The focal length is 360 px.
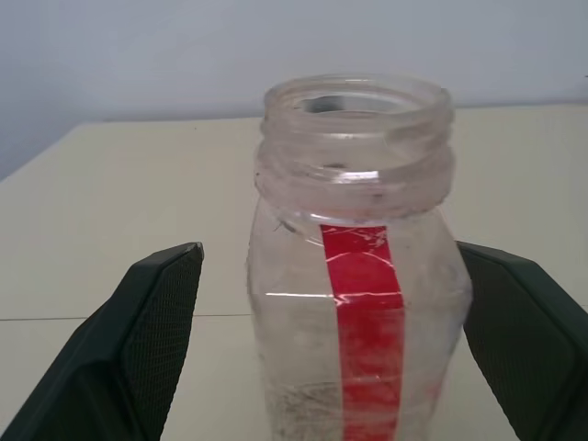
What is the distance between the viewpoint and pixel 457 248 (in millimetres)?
86

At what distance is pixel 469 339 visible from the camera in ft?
0.273

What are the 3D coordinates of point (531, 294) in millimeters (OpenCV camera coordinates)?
(44, 13, 67)

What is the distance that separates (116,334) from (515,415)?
0.075 meters

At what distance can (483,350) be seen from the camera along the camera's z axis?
0.079m

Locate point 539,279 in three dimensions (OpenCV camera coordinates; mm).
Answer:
(48, 11, 70)

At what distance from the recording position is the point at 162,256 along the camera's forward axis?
0.082 meters

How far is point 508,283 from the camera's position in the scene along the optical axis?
0.072 meters

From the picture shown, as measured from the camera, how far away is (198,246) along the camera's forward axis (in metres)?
0.098

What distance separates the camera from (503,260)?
0.248 feet

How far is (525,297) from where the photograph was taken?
68mm

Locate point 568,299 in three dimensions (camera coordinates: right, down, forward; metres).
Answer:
(0.050, 0.014, 0.066)

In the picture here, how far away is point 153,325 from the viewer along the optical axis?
0.066m
